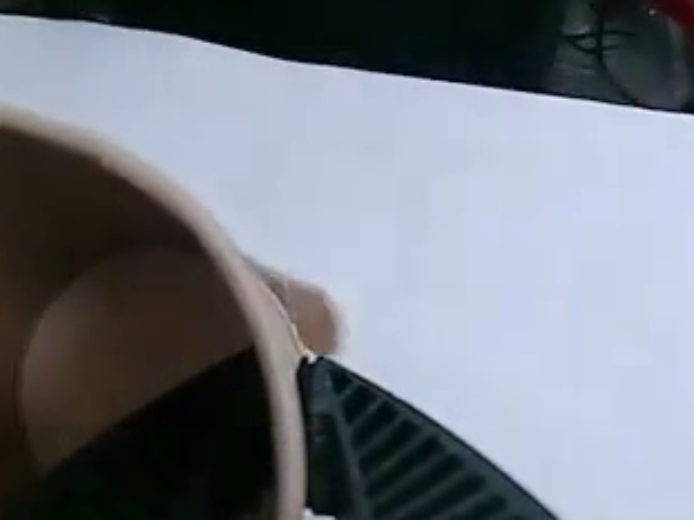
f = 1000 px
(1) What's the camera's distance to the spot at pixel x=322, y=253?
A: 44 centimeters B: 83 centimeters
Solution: A: 44 centimeters
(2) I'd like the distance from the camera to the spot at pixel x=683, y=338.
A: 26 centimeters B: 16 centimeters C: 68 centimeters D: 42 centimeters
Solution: D: 42 centimeters
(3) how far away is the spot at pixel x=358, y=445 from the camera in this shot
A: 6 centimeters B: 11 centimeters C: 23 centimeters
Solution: B: 11 centimeters
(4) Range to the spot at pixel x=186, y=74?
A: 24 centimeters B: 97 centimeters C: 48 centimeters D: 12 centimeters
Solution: C: 48 centimeters
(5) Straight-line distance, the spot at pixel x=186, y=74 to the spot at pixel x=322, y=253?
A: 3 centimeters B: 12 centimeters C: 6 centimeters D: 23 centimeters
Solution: B: 12 centimeters
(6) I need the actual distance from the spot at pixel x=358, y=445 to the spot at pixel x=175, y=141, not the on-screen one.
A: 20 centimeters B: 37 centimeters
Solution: B: 37 centimeters
